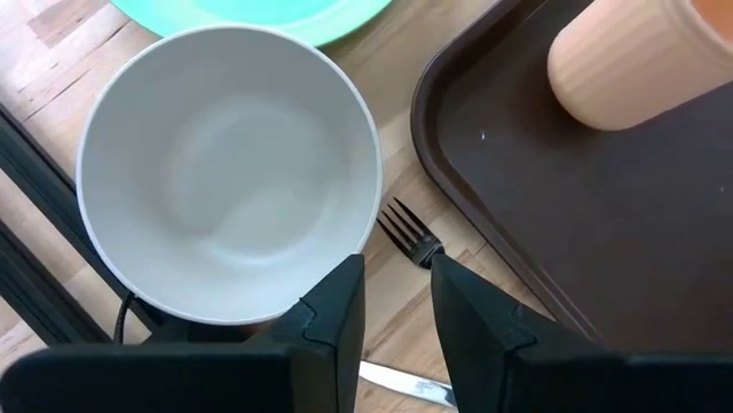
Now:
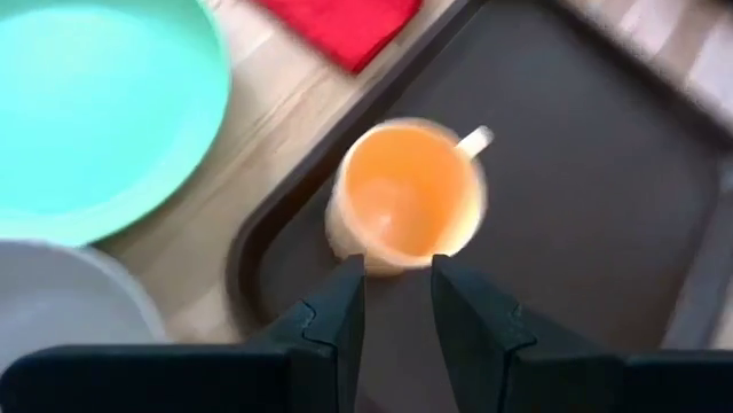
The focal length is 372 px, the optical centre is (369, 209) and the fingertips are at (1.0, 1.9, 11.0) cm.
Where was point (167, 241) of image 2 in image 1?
[364, 60]
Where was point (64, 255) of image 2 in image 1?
[310, 55]
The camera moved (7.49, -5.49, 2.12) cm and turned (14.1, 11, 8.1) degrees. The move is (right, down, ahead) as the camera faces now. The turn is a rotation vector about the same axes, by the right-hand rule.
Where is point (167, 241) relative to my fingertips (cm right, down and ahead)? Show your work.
In image 1: (364, 60)
Lens distortion: small
Without the rotation = (364, 60) rotated by (-14.1, -11, -8.1) degrees = (280, 163)
Disparity in x = 280 − 167 = 113 px
Pixels from centre = 280 − 369 = -89 px
Depth = (focal length × move right − pixels from centre × move ahead) ÷ disparity = (372 × 7.49 − (-89) × 2.12) ÷ 113 = (2786.28 − (-188.68)) ÷ 113 = 2974.96 ÷ 113 = 26.3 cm
Right of the camera = (x − centre x) × depth ÷ focal length = (167 − 369) × 26.3 ÷ 372 = -14.3 cm
Down from the camera = (y − centre y) × depth ÷ focal length = (241 − 209) × 26.3 ÷ 372 = 2.3 cm
Offset = (right, down, depth) − fingertips = (-14.3, 2.3, 26.3) − (1.0, 1.9, 11.0) = (-15.3, 0.4, 15.3) cm
Between the fingers? no
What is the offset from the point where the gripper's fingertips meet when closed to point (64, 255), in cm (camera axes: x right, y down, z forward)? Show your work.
In image 1: (310, 55)
Lens distortion: small
Without the rotation = (310, 55) rotated by (-14.1, -11, -8.1) degrees = (225, 163)
Disparity in x = 225 − 64 = 161 px
Pixels from centre = 225 − 369 = -144 px
Depth = (focal length × move right − pixels from centre × move ahead) ÷ disparity = (372 × 7.49 − (-144) × 2.12) ÷ 161 = (2786.28 − (-305.28)) ÷ 161 = 3091.56 ÷ 161 = 19.2 cm
Right of the camera ≈ -15.9 cm
Down from the camera ≈ 2.4 cm
Offset = (right, down, depth) − fingertips = (-15.9, 2.4, 19.2) − (1.0, 1.9, 11.0) = (-16.9, 0.5, 8.2) cm
Between the fingers? no
